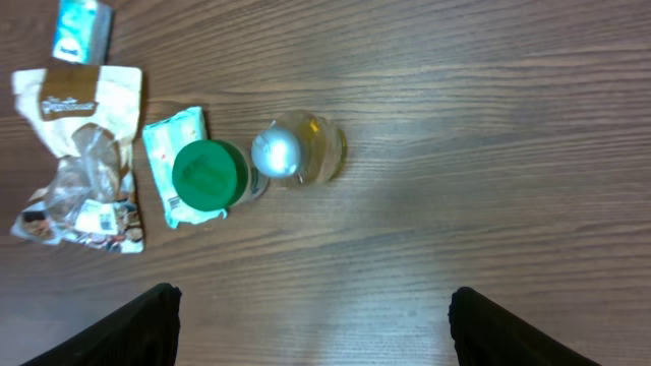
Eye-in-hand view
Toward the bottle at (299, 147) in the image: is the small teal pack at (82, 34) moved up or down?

down

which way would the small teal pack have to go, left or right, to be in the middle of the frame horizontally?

right

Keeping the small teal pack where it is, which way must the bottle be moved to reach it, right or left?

left

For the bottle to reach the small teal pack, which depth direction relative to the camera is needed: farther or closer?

farther

